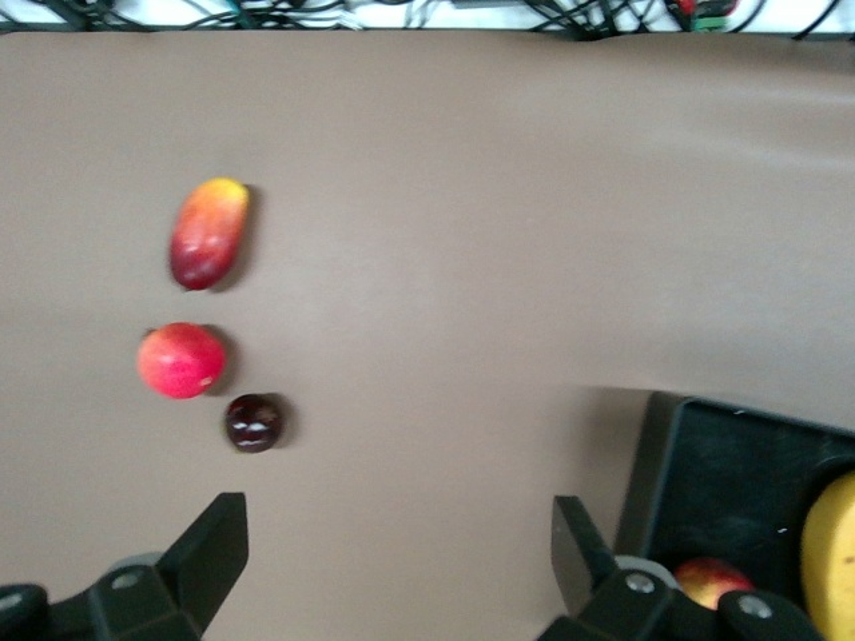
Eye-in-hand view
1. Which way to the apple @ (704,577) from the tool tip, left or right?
Right, that's it.
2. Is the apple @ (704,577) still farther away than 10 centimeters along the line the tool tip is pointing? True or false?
true
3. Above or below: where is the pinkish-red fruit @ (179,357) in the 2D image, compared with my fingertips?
The pinkish-red fruit @ (179,357) appears above the fingertips in the 2D image.
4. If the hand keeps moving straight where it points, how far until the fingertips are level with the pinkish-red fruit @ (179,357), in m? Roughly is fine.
Estimated 0.34 meters.
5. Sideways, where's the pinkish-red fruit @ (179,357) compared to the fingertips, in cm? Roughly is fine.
It's 24 centimeters left.
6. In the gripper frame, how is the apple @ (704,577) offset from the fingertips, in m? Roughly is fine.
Move 0.26 meters right, 0.19 meters down and 0.28 meters forward.
